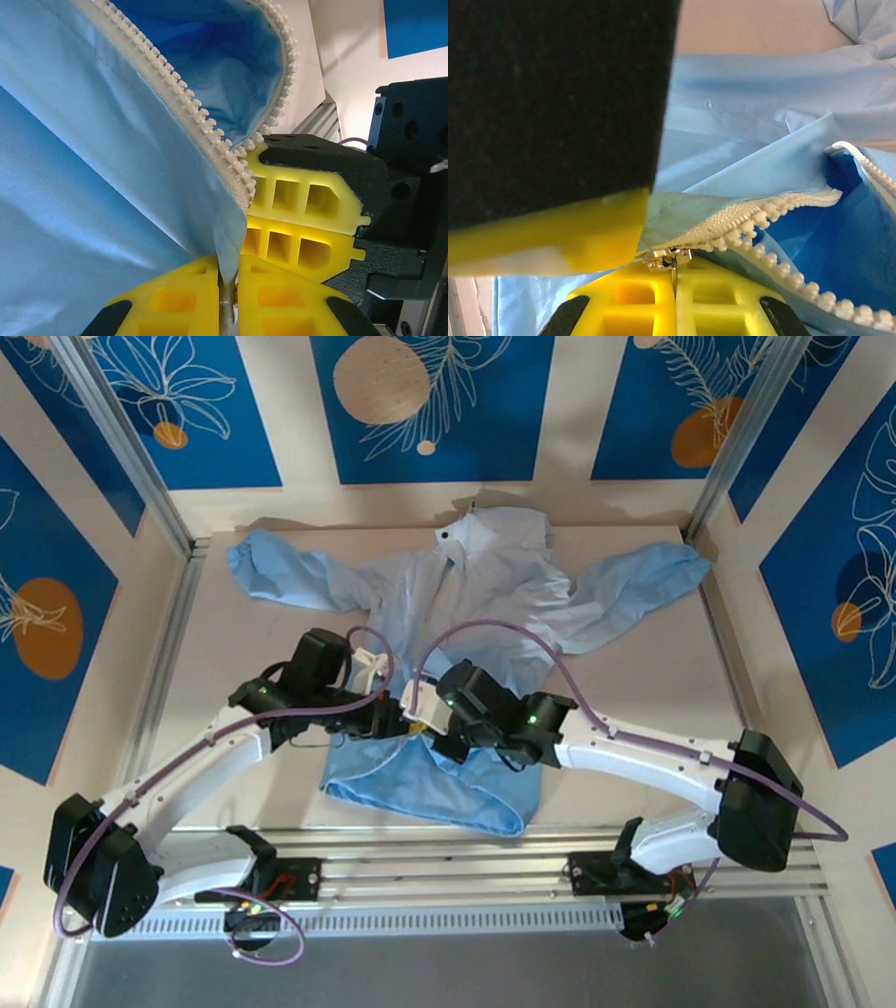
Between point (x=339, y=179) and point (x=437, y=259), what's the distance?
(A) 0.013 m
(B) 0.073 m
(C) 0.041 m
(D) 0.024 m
C
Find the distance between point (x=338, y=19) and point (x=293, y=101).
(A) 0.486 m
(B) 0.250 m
B
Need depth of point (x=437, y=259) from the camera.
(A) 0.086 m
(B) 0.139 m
A
